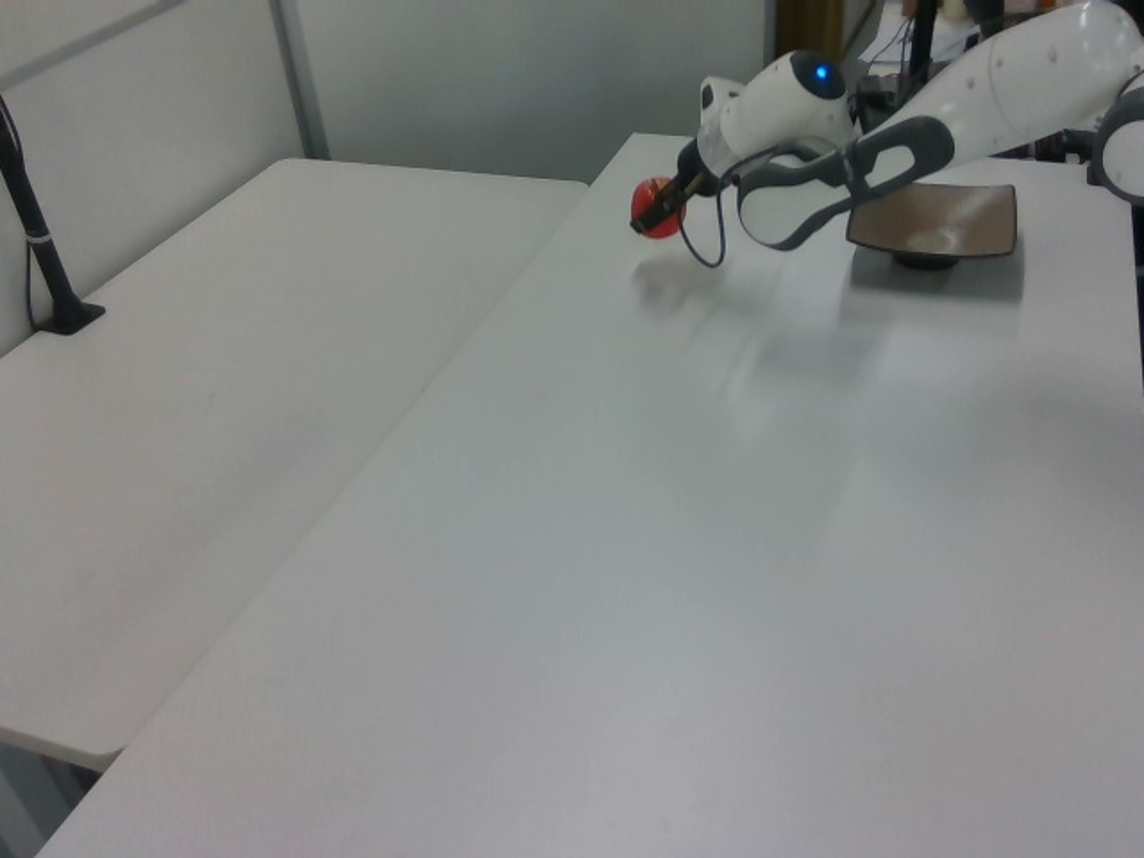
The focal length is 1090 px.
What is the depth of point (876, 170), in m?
1.112
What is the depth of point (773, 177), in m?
1.188
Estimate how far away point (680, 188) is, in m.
1.388
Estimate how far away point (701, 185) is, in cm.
136.5
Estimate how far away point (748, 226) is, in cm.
122.9
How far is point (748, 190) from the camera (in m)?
1.212
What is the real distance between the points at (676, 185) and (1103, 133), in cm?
55.2
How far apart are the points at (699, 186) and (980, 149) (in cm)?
38.1
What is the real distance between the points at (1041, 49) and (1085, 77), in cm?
4.9
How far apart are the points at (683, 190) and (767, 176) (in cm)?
20.7
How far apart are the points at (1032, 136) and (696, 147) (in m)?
0.419
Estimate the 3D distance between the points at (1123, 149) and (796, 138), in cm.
39.6
